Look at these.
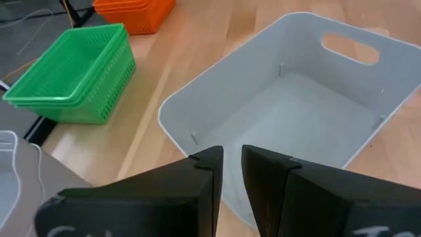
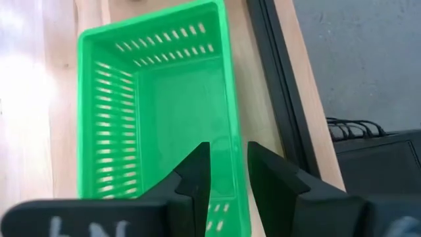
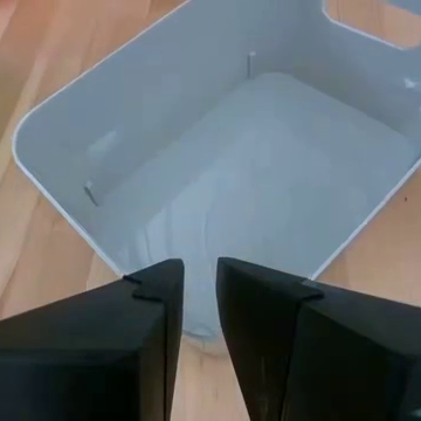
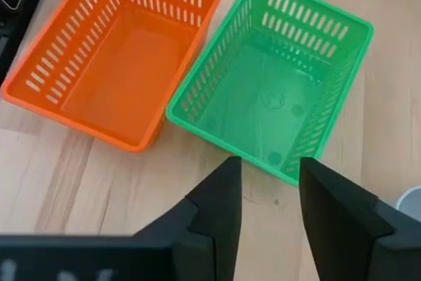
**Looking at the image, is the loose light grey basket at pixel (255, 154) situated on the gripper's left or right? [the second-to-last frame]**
Right

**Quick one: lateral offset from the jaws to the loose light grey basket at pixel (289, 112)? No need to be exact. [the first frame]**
Right by 8 cm

